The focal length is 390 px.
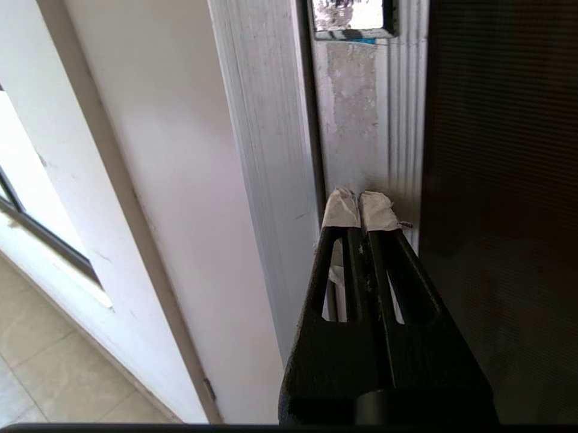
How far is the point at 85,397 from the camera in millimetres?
1633

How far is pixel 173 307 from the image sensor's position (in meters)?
0.89

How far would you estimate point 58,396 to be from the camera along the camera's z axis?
1660 millimetres

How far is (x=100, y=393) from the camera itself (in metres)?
1.63
